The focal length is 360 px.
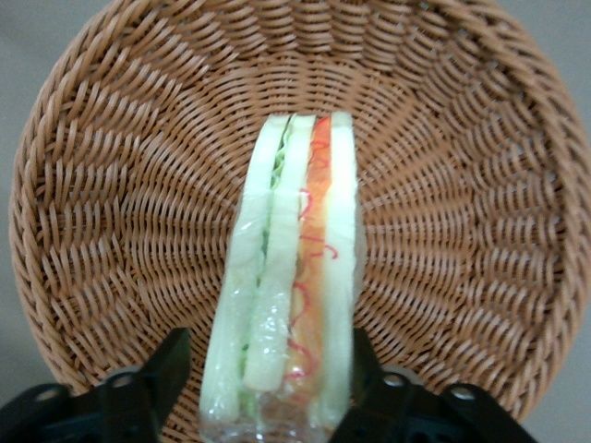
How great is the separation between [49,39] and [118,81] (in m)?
0.08

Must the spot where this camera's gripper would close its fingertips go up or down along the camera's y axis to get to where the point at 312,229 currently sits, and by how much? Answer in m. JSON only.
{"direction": "up", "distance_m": 0.051}

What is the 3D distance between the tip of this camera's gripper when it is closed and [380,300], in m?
0.08

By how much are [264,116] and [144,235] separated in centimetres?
10.6

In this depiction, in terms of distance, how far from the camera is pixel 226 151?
8.37 inches

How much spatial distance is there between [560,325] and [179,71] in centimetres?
23.7

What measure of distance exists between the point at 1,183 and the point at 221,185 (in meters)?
0.15

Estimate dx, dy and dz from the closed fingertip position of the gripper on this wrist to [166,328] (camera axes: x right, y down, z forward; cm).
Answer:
(-7.3, 1.4, 6.8)

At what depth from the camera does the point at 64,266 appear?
0.20m

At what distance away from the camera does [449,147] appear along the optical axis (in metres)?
0.21

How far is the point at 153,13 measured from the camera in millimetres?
172

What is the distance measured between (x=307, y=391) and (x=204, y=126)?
159mm

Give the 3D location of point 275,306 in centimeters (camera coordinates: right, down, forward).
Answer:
(-0.8, 2.8, 12.6)

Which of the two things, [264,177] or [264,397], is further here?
[264,177]

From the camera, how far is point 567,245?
168mm

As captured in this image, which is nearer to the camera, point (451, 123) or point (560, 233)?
point (560, 233)

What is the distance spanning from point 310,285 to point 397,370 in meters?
0.11

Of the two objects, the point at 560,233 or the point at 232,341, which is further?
the point at 560,233

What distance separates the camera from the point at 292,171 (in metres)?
0.16

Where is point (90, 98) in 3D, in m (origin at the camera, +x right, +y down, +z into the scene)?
(-0.107, -0.066, 0.184)

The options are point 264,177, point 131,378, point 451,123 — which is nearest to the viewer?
point 131,378

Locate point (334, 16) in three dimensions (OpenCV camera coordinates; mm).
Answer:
(19, -109, 185)

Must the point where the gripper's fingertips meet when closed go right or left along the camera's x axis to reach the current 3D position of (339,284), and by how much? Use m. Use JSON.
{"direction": "right", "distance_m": 0.027}

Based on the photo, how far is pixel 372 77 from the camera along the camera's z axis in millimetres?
206

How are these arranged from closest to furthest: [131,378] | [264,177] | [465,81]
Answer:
[131,378]
[264,177]
[465,81]

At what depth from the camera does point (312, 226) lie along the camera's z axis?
0.14m

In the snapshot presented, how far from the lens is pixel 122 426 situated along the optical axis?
0.08 meters
